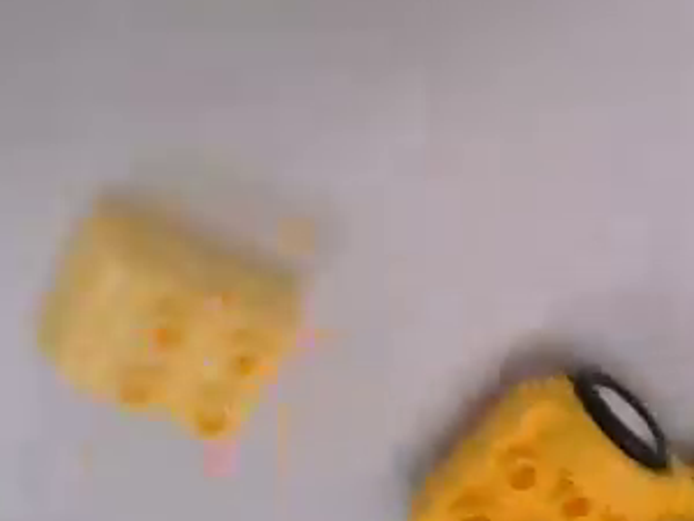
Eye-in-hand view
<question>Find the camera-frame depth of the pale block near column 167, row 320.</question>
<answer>164 millimeters</answer>
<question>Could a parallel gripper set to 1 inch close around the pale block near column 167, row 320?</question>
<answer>no</answer>
